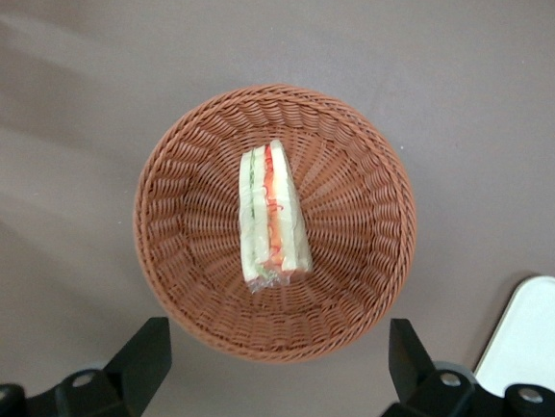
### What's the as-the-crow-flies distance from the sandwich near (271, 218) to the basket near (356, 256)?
138 millimetres

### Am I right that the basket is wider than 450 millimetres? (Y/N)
N

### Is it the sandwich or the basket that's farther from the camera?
the basket

